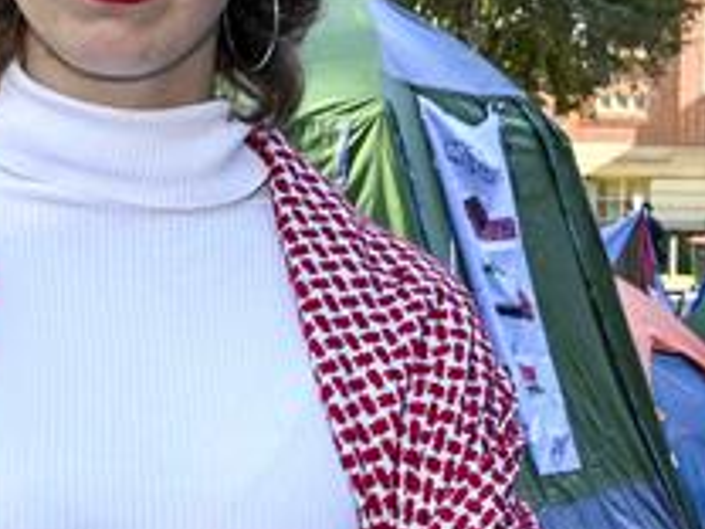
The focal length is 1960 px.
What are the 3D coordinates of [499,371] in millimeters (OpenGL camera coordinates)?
(116, -84, -1536)

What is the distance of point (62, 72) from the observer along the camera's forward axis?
1.44 metres

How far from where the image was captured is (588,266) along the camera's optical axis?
25.9 feet

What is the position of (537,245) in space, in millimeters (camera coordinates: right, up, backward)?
(711, 72, -7504)

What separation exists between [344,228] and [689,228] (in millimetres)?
37197

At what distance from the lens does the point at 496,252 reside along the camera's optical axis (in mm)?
6904

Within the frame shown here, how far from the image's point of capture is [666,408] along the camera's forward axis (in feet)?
32.8

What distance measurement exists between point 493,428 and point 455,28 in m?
20.3

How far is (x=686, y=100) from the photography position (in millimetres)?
39819

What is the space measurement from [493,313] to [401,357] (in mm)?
5403

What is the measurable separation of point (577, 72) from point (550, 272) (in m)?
15.0

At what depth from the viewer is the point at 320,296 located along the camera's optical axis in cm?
146

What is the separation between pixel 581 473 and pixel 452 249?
4.29 ft

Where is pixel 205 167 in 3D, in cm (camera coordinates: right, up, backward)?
(-11, 7, -147)

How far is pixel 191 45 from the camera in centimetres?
145

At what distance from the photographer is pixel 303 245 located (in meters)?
1.49

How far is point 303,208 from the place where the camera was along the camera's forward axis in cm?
152
